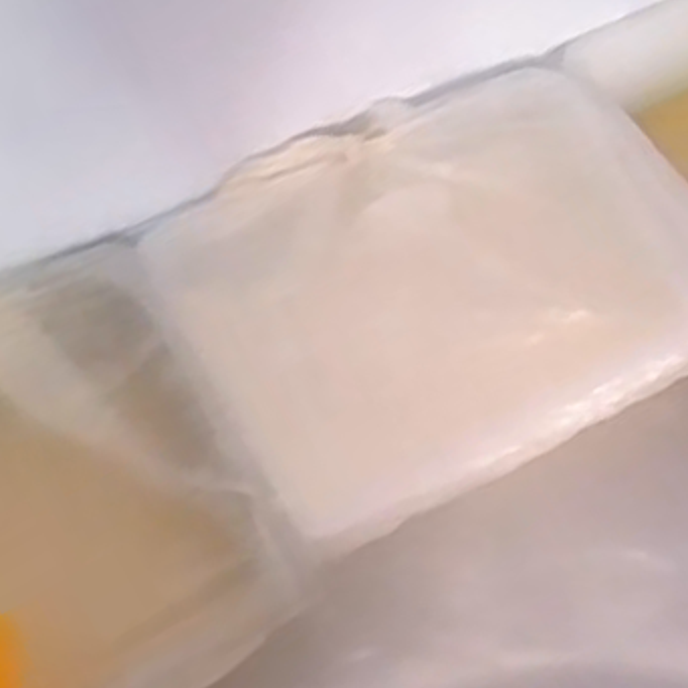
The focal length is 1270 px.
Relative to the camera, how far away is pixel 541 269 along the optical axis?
2.524 feet

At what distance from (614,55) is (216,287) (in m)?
0.337

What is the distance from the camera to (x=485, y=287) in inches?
30.29

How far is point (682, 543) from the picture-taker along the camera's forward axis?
2.466 feet

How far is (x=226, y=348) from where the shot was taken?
744 mm

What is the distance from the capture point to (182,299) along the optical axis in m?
0.756

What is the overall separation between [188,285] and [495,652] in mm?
277

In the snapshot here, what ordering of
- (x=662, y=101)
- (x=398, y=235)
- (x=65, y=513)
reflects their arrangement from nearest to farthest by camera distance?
(x=65, y=513), (x=398, y=235), (x=662, y=101)

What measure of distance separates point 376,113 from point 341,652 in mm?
326

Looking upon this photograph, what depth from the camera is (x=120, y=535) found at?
0.697 meters

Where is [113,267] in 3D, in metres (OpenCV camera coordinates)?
(-0.135, -0.046, 0.764)

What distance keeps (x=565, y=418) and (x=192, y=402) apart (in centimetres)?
20.9

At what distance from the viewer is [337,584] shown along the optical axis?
733 millimetres

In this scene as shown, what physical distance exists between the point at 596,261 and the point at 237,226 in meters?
0.220

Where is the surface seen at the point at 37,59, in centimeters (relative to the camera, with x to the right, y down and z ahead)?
(-17.9, -16.7, 75.4)

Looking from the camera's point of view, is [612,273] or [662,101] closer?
[612,273]

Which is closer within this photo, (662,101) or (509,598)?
(509,598)

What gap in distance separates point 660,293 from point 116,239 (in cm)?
33.2

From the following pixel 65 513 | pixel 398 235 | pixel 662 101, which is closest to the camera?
pixel 65 513

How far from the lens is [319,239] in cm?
77.1

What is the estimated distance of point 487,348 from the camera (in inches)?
30.10

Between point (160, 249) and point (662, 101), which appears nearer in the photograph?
point (160, 249)

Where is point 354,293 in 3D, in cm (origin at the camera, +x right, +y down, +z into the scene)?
(0.6, -3.1, 76.5)
